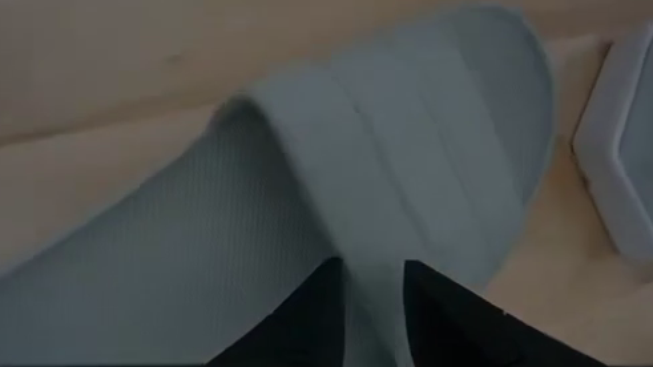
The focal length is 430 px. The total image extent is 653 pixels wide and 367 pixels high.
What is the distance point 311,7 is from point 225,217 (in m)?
0.09

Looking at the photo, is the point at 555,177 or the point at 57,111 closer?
the point at 57,111

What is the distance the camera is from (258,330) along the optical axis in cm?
6.7

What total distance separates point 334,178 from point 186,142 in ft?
0.22

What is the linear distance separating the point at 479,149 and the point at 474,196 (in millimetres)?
20

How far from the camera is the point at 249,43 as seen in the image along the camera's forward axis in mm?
169

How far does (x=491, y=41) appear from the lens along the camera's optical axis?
7.20 inches

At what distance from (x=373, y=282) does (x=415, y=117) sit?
5.7 cm

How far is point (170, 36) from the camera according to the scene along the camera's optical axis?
16.0 cm

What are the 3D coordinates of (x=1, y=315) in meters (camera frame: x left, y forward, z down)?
(0.104, 0.136, 0.042)

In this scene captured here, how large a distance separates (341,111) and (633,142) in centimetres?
14.3

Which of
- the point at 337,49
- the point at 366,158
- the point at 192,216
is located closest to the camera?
the point at 366,158

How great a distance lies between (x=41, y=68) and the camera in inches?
5.79

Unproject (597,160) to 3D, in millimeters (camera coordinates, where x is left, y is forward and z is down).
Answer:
(-129, 202, -11)

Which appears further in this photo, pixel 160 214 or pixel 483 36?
pixel 483 36

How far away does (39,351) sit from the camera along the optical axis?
0.14m

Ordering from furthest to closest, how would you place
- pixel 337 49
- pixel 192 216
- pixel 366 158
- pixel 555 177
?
1. pixel 555 177
2. pixel 337 49
3. pixel 192 216
4. pixel 366 158

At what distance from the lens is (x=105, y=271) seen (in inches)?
5.63

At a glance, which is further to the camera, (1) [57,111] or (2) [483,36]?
(2) [483,36]

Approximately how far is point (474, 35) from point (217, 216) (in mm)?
126

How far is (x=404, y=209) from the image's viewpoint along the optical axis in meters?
0.14

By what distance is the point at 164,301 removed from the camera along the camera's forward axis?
147 mm

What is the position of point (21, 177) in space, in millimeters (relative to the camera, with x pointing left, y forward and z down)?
(102, 144, -2)
